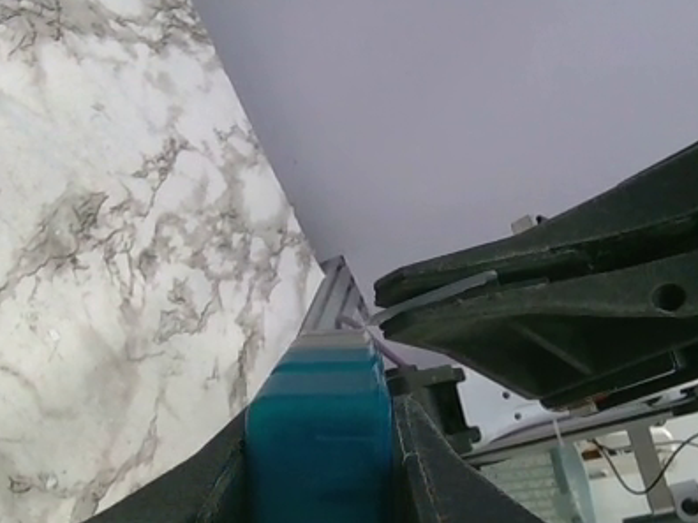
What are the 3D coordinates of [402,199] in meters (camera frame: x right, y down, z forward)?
(0.060, -0.067, 0.784)

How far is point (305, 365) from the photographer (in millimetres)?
131

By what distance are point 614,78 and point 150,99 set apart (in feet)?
1.46

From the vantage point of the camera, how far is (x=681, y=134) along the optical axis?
2.338 feet

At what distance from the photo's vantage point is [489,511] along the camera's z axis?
0.270 ft

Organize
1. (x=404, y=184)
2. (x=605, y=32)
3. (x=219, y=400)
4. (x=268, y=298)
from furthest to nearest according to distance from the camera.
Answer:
1. (x=404, y=184)
2. (x=605, y=32)
3. (x=268, y=298)
4. (x=219, y=400)

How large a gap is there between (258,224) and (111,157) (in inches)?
8.17

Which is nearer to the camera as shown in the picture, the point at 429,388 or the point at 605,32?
the point at 429,388

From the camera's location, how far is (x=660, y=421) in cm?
82.2

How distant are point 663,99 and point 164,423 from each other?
0.57 m

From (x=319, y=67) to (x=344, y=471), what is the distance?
2.212 ft

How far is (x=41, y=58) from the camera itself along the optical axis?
1.443 feet

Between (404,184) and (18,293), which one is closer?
(18,293)

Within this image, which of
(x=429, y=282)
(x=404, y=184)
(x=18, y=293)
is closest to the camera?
(x=429, y=282)

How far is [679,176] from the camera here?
207 mm

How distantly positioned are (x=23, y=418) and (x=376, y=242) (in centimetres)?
52.6

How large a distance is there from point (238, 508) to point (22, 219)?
0.34 metres

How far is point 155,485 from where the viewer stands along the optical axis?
9.4 centimetres

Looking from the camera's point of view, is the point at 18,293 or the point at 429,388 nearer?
the point at 18,293

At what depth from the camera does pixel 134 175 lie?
49.6 centimetres

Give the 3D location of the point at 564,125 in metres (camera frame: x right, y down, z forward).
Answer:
(0.224, -0.139, 0.726)

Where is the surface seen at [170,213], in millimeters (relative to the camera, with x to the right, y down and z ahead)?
(-133, -34, 522)

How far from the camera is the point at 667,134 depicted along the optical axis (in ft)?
2.34
